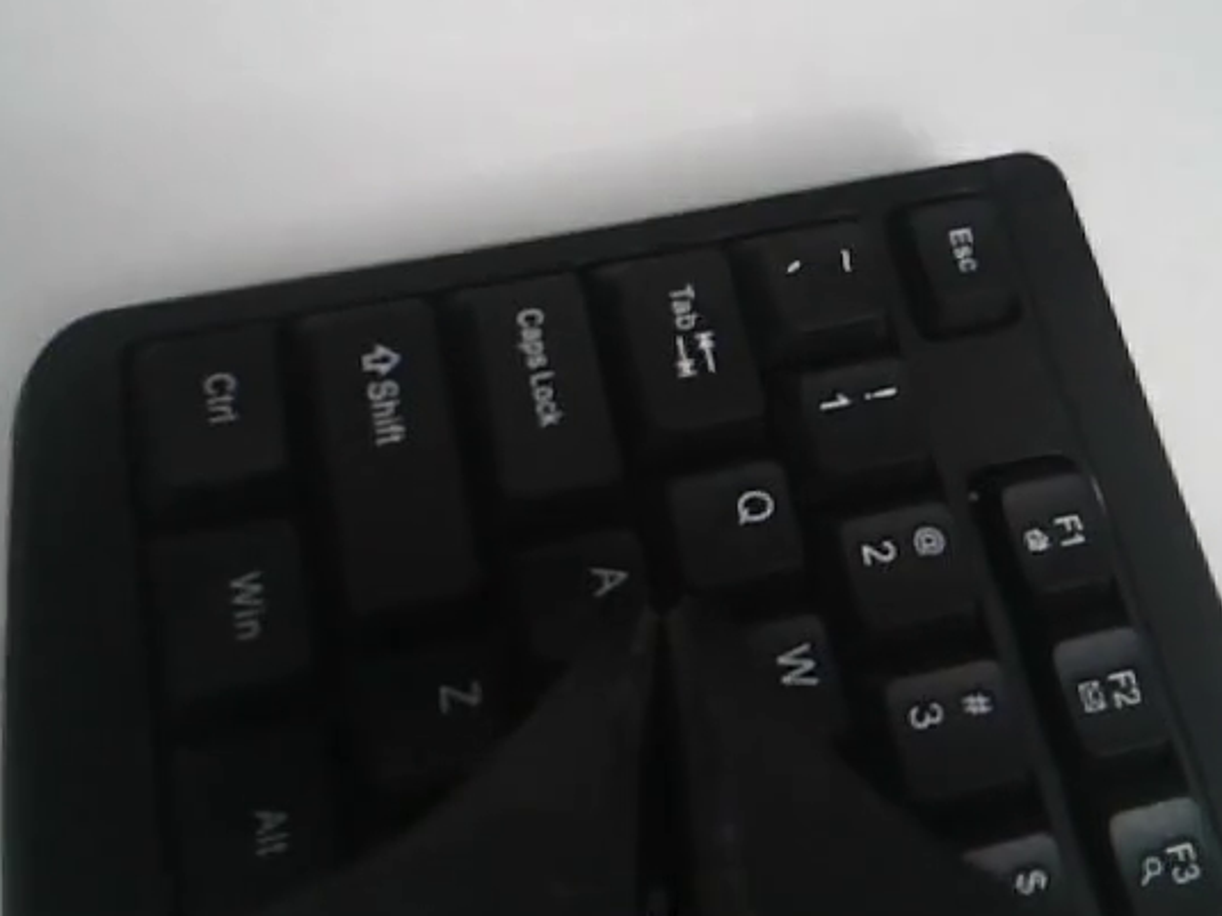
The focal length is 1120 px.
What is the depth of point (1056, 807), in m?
0.128
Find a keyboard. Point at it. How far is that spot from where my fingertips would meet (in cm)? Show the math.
Where the fingertips would meet: pixel (659, 743), depth: about 12.0 cm
Keyboard: pixel (330, 512), depth: about 13.1 cm
Ahead = object depth - fingertip depth = 13.1 - 12.0 = 1.1 cm
Right of the fingertips: about -3.8 cm
Down from the fingertips: about -2.4 cm
Straight-line distance = sqrt(ahead^2 + right^2 + down^2) = sqrt(1.1^2 + (-3.8)^2 + (-2.4)^2) = 4.6 cm
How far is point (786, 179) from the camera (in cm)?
17.3
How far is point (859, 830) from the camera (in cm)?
7.2
